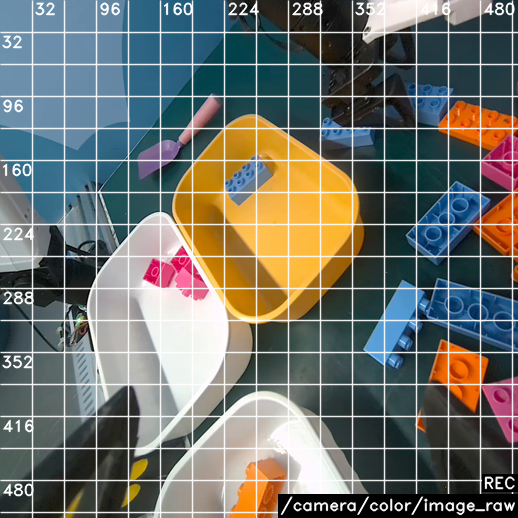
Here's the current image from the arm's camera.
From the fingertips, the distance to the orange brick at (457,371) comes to 0.20 m.
